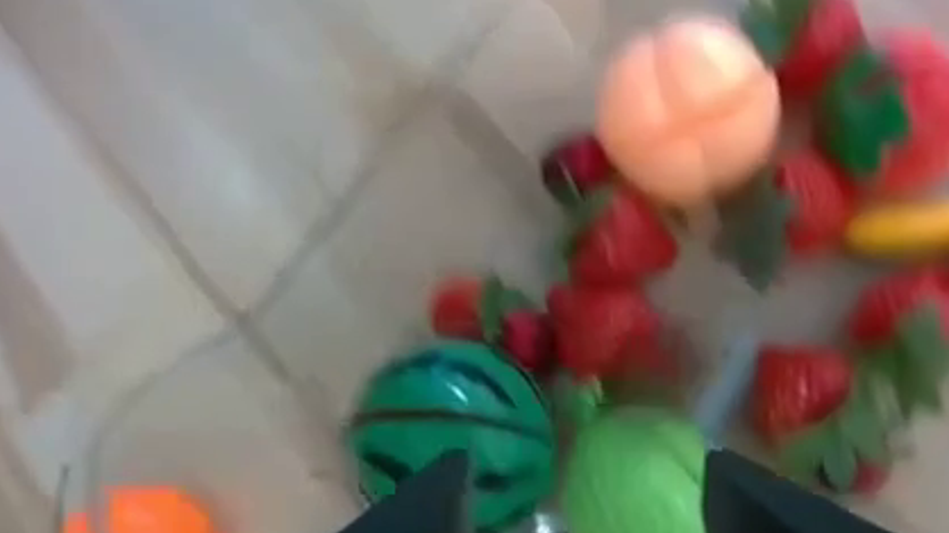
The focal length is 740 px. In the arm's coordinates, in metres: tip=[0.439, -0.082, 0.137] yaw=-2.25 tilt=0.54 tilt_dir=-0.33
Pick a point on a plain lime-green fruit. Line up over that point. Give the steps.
Plain lime-green fruit: at (639, 452)
Where the gripper would land: (648, 474)
Error right in the image ≈ -0.003 m
Error up in the image ≈ 0.005 m
Image right, in the arm's axes = (cos(yaw), sin(yaw)) = (cos(-2.25), sin(-2.25)) = (-0.628, -0.778)
Image up, in the arm's axes = (-sin(yaw), cos(yaw)) = (0.778, -0.628)
Move = error right * image right + error up * image up = -0.003 * (-0.628, -0.778) + 0.005 * (0.778, -0.628) = (0.006, -0.001) m
Target = tip + move = (0.439, -0.082) + (0.006, -0.001) = (0.445, -0.083) m
Distance to move = sqrt(0.006^2 + (-0.001)^2) = 0.006 m
Lined up to begin with (within 0.02 m)? 0.006 < 0.02, so yes
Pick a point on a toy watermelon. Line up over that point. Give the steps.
Toy watermelon: at (452, 400)
Where the gripper would land: (648, 474)
Error right in the image ≈ -0.051 m
Error up in the image ≈ 0.020 m
Image right, in the arm's axes = (cos(yaw), sin(yaw)) = (cos(-2.25), sin(-2.25)) = (-0.628, -0.778)
Image up, in the arm's axes = (-sin(yaw), cos(yaw)) = (0.778, -0.628)
Move = error right * image right + error up * image up = -0.051 * (-0.628, -0.778) + 0.020 * (0.778, -0.628) = (0.048, 0.027) m
Target = tip + move = (0.439, -0.082) + (0.048, 0.027) = (0.487, -0.055) m
Distance to move = sqrt(0.048^2 + 0.027^2) = 0.055 m
Lined up to begin with (within 0.02 m)? 0.055 >= 0.02, so no
